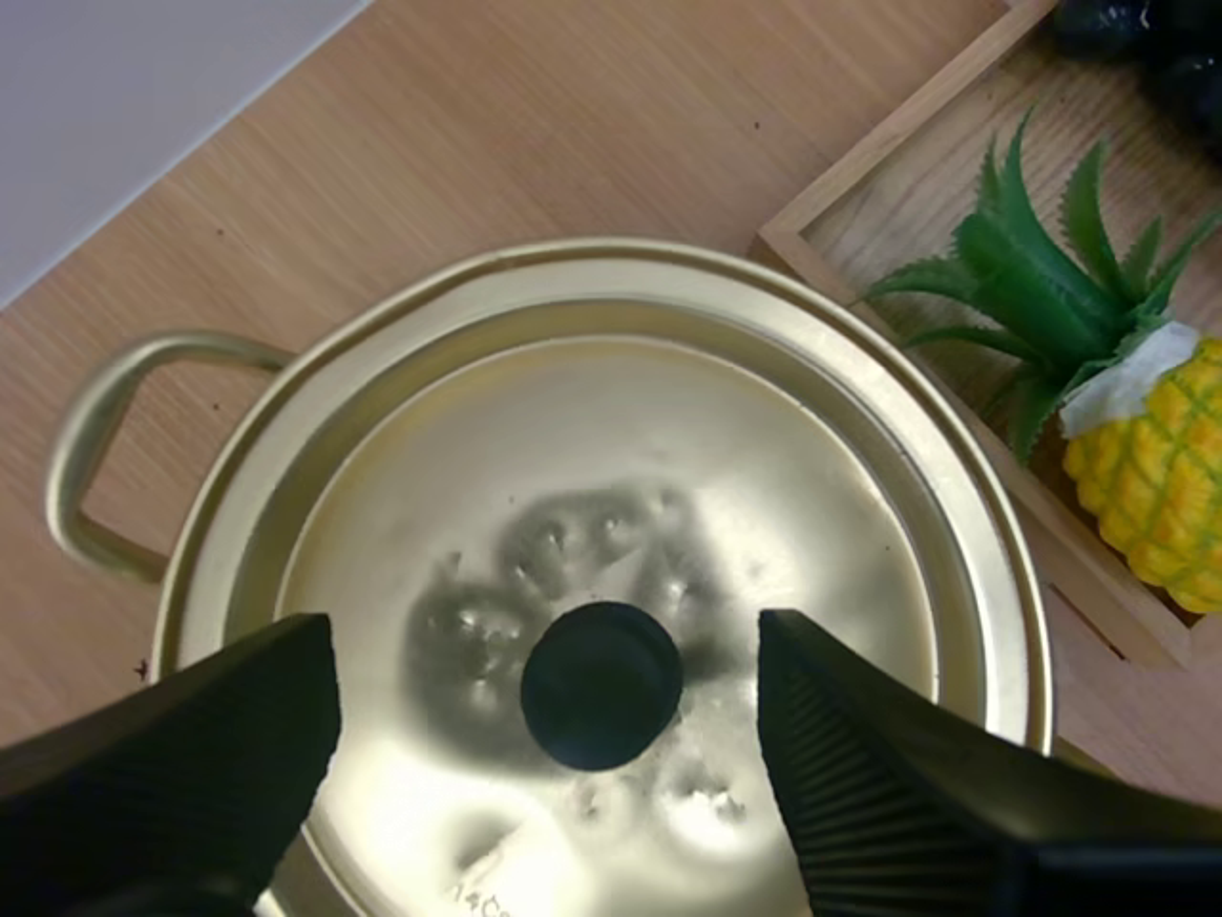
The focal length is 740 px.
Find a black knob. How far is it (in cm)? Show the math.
Location: (604, 682)
Endpoints: (545, 630), (653, 738)
Size in the image = √((653 - 545)² + (738 - 630)²) = 153 px
Actual size ≈ 2.5 cm
Distance = focal length × actual size / size in the image = 740 × 2.5 / 153 = 12.1 cm
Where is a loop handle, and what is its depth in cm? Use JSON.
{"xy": [94, 440], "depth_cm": 13.6}
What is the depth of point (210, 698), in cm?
8.3
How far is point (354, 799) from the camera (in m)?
0.143
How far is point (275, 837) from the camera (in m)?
0.096
